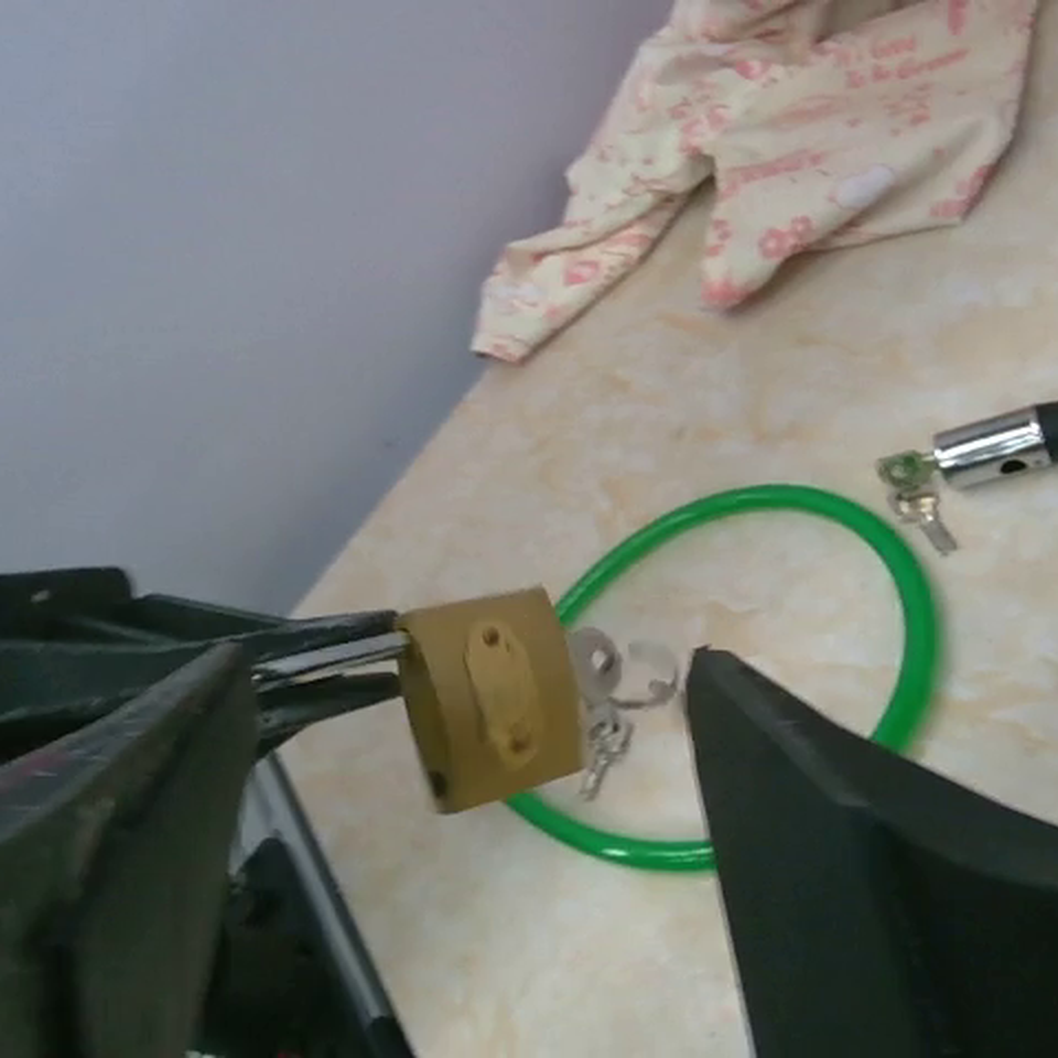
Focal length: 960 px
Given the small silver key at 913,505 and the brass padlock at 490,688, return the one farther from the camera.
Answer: The small silver key
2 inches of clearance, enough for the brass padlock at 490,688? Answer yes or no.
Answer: Yes
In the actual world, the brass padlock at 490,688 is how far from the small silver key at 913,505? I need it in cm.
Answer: 29.5 centimetres
